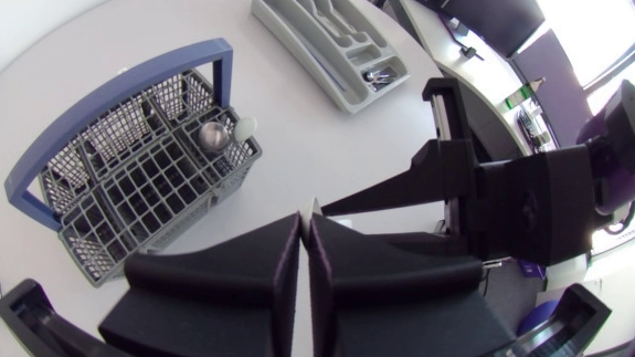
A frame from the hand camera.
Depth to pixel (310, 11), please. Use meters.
0.512
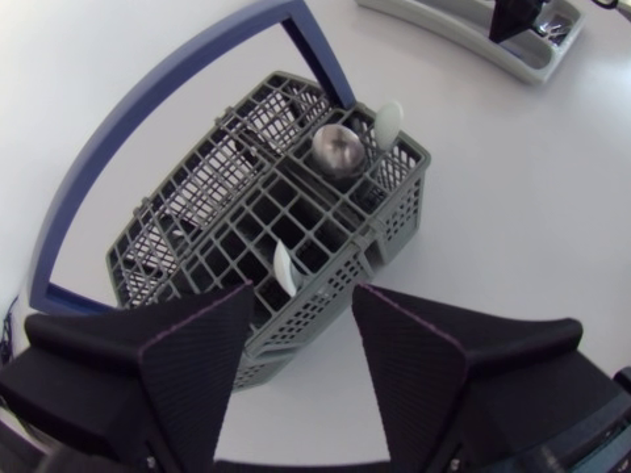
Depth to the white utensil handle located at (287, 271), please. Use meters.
0.136
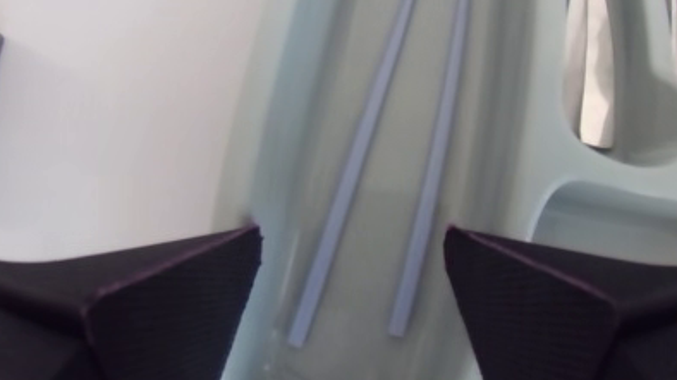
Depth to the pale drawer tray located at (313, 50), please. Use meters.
0.136
